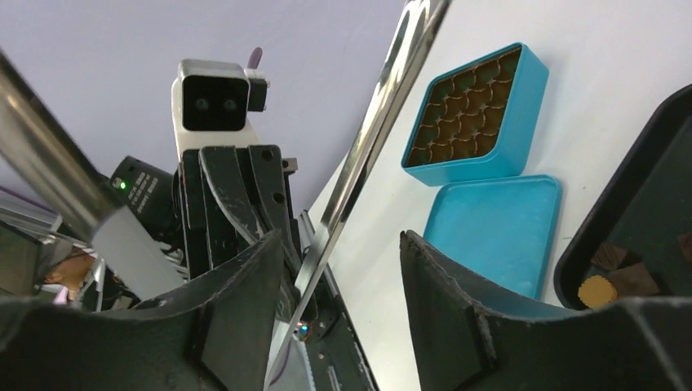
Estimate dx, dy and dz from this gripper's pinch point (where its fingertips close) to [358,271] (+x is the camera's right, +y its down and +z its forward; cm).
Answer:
(2.8, 12.0, 49.4)

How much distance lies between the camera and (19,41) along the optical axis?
666 mm

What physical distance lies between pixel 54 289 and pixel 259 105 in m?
0.889

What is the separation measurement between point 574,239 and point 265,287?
1.086 feet

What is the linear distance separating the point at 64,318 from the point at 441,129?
56.3 cm

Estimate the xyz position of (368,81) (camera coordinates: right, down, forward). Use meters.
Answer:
(0.061, -0.290, 0.883)

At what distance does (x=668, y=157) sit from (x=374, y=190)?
467mm

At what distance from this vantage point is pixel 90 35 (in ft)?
2.271

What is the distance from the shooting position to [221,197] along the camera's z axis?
20.2 cm

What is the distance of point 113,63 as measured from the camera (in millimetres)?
721

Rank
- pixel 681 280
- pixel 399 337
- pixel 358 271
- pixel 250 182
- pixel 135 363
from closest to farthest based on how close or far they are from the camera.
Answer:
pixel 135 363 < pixel 250 182 < pixel 681 280 < pixel 399 337 < pixel 358 271

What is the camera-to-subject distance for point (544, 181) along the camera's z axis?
1.353 ft

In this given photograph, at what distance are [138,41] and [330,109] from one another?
434 mm

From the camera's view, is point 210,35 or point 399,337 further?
point 210,35

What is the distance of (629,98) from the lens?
0.376 m

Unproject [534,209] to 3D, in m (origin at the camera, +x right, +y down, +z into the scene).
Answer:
(0.221, 0.015, 0.408)

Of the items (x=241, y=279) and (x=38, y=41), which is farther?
(x=38, y=41)

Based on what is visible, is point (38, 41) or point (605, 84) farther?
point (38, 41)

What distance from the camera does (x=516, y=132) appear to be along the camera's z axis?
0.438 m

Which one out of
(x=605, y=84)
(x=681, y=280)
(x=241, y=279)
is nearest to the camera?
(x=241, y=279)

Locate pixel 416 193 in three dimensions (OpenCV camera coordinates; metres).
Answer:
(0.124, -0.006, 0.604)

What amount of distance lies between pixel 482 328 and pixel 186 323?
0.167ft

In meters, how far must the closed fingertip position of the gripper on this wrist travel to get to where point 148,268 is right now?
0.083

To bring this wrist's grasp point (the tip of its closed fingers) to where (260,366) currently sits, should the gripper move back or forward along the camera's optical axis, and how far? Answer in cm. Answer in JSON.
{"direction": "back", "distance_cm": 4.0}

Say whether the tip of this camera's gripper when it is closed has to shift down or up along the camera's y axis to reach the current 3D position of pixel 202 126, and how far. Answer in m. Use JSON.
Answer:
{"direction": "up", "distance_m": 0.064}

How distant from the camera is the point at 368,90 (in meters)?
0.892

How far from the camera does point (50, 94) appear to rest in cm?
71.4
